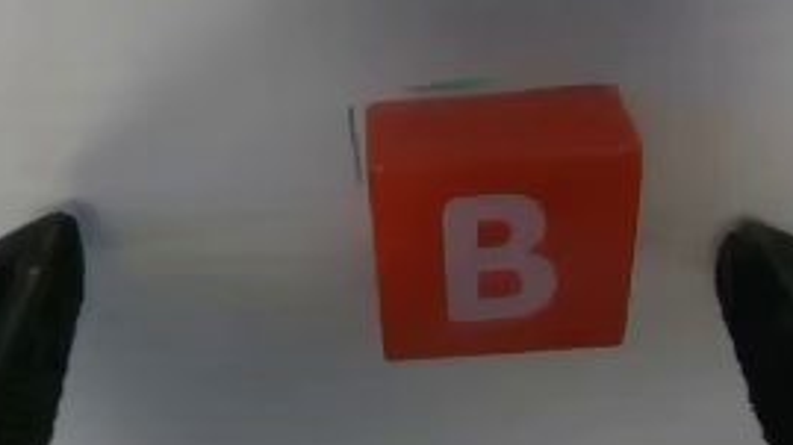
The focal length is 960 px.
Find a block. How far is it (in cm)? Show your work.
Location: (502, 169)
Endpoints: (374, 232), (636, 213)
Apparent span = √((636 - 374)² + (232 - 213)²) = 263 px
Actual span ≈ 2.9 cm
Depth = focal length × actual span / apparent span = 960 × 2.9 / 263 = 10.6 cm
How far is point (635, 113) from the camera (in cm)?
11.7
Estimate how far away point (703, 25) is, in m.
0.11
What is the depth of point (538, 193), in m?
0.10
